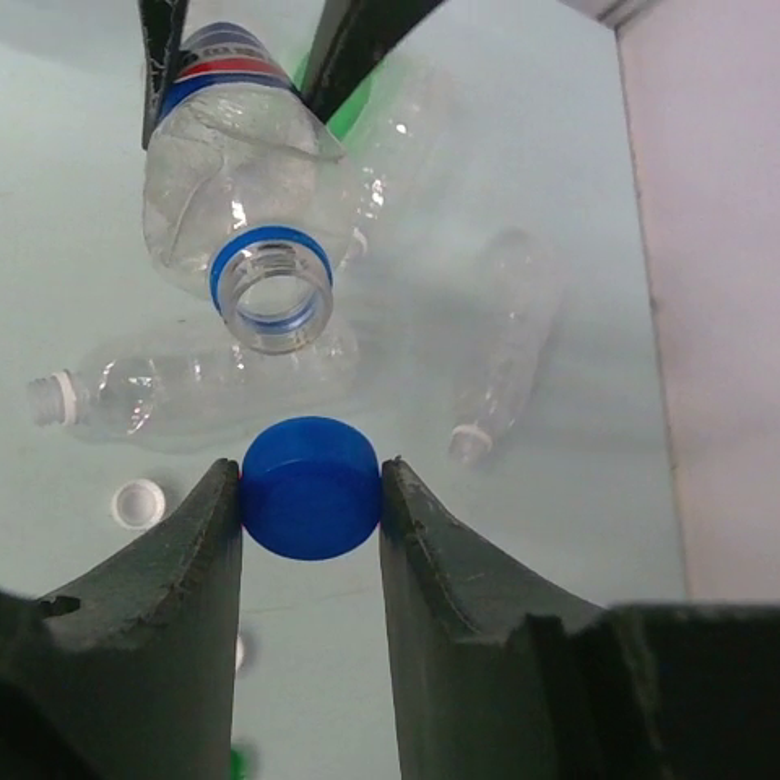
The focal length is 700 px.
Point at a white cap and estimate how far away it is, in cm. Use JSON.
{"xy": [138, 499], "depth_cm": 43.9}
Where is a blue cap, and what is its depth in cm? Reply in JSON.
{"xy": [311, 467], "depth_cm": 13.3}
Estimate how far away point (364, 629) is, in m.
0.495
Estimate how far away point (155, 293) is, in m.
0.478
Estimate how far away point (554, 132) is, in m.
0.741
